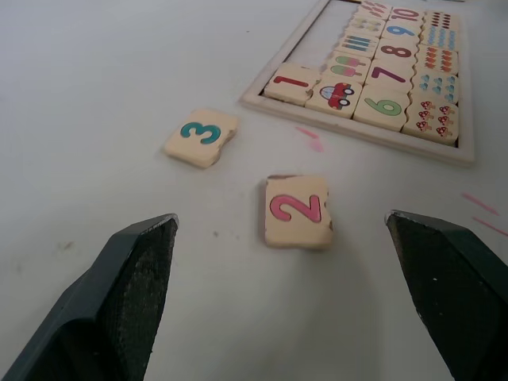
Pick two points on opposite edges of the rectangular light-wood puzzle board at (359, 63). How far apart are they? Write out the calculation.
Real span ≈ 12.8 cm
Edges: (285, 43), (470, 93)
Apparent span = √((470 − 285)² + (93 − 43)²) = 192 px
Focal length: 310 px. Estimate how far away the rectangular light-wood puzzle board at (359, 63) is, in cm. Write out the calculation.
Distance = focal length × real span ÷ apparent span = 310 × 12.8 ÷ 192 = 20.7 cm
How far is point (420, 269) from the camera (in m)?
0.084
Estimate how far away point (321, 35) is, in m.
0.242
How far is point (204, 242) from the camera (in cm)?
12.2
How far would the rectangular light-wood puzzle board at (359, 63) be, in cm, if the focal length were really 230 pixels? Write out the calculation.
Distance = focal length × real span ÷ apparent span = 230 × 12.8 ÷ 192 = 15.3 cm
